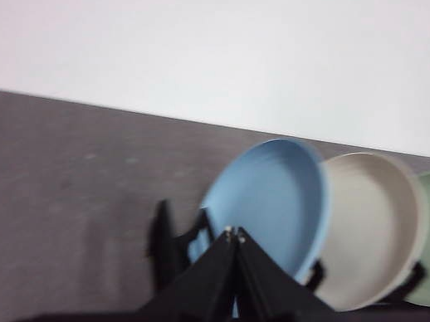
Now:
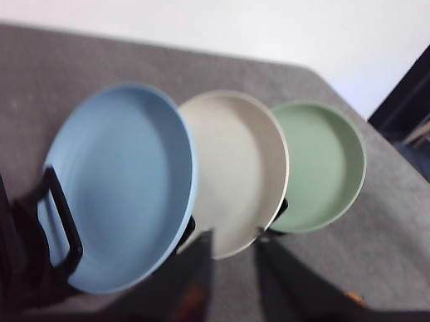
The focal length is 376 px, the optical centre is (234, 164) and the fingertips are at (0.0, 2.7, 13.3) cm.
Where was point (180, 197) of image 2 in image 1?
[308, 237]
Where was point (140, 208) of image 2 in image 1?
[274, 246]
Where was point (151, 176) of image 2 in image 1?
[287, 217]
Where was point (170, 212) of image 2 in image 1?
[299, 251]
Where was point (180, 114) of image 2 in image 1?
[319, 165]
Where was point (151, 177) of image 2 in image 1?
[287, 218]
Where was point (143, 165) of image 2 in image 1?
[281, 208]
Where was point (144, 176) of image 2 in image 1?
[280, 217]
